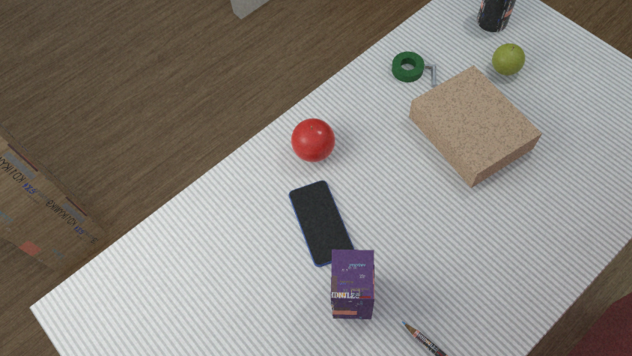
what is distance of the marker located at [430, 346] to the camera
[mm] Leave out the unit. 854
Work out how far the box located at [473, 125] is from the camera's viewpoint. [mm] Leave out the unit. 989
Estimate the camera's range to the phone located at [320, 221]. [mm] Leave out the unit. 969
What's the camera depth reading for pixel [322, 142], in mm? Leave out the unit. 977
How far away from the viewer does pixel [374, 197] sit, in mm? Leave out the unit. 994
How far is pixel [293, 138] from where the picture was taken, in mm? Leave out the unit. 992
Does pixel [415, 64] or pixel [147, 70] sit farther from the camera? pixel [147, 70]
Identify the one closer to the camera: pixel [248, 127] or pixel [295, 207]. pixel [295, 207]
